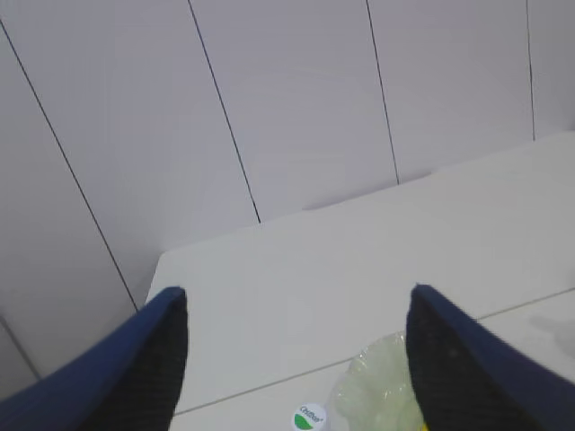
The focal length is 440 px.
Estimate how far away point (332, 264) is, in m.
0.927
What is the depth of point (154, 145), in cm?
108.4
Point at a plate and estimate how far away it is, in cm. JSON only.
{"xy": [372, 391], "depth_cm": 56.3}
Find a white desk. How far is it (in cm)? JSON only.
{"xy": [359, 268], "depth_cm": 88.7}
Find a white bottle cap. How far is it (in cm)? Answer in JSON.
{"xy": [309, 417], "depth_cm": 36.1}
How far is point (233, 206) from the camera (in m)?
1.179
